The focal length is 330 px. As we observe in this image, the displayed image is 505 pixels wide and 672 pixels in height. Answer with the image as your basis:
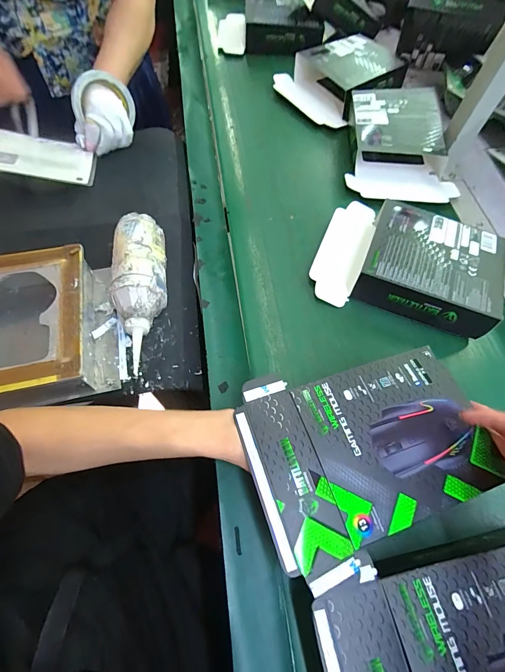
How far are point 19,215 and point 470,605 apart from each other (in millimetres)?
757

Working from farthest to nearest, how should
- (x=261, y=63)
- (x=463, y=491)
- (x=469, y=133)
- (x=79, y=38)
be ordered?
(x=261, y=63) > (x=79, y=38) > (x=469, y=133) > (x=463, y=491)

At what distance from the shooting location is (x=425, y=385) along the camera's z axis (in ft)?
1.189

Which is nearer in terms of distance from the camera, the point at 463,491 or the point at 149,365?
the point at 463,491

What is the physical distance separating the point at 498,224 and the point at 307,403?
0.502 m

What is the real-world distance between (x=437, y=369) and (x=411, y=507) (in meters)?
0.153

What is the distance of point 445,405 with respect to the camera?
35.0 cm

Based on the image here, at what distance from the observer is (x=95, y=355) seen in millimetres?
435

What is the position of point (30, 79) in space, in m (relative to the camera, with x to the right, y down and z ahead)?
(-0.431, -0.499, 0.632)

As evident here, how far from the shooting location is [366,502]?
309mm

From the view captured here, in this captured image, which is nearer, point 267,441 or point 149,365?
point 267,441

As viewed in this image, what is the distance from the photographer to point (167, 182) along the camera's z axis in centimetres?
59.0

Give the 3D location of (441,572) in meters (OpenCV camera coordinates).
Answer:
(0.167, 0.209, 0.287)

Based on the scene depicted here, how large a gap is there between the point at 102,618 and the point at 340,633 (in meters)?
0.285

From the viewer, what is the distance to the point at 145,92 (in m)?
0.749

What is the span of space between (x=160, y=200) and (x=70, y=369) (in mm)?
343

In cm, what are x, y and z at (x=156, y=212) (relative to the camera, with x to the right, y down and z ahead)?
(-16.5, -21.1, 55.7)

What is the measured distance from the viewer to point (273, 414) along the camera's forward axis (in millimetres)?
343

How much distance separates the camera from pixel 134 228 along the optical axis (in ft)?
1.497

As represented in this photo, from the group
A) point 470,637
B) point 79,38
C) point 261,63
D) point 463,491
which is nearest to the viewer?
point 470,637

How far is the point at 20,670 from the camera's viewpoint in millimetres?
311

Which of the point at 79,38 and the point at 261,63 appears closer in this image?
the point at 79,38

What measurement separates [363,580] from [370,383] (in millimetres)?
182
